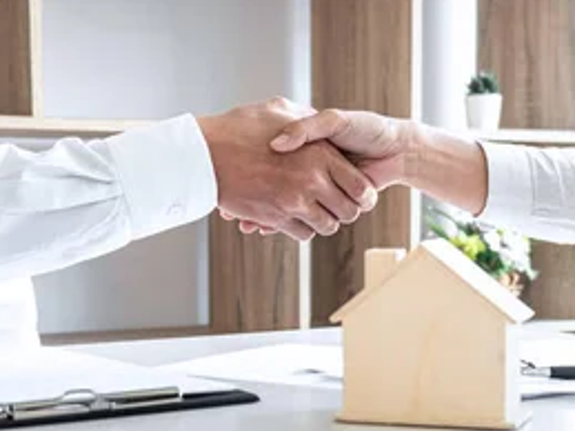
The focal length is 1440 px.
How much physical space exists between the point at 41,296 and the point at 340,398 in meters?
1.86

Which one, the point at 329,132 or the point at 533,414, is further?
the point at 329,132

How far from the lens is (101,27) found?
286 centimetres

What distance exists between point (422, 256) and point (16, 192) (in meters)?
0.43

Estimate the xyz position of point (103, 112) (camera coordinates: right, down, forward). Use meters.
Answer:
(-0.36, -0.20, 2.87)

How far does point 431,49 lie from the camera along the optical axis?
3.28 m

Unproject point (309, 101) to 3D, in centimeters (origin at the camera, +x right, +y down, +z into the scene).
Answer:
(5, -24, 310)

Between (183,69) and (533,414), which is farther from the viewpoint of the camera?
(183,69)

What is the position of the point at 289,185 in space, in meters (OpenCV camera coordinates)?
(0.00, -0.03, 1.58)

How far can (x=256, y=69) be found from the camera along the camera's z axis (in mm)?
3072

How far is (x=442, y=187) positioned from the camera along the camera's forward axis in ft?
5.92

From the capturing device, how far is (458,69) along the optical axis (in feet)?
10.7

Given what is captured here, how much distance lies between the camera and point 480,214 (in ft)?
6.00

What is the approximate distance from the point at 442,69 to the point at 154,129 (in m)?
2.04

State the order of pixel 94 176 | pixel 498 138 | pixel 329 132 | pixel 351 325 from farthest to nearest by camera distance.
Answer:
1. pixel 498 138
2. pixel 329 132
3. pixel 94 176
4. pixel 351 325

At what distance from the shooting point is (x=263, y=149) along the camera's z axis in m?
1.51

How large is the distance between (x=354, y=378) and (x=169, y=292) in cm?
207

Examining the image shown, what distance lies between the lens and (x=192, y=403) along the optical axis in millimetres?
1046

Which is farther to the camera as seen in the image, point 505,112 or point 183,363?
point 505,112

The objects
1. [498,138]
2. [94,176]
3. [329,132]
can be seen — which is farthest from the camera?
[498,138]

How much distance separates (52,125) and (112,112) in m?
0.46

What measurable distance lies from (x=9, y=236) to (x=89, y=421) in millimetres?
312

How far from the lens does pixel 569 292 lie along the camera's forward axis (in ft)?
10.3
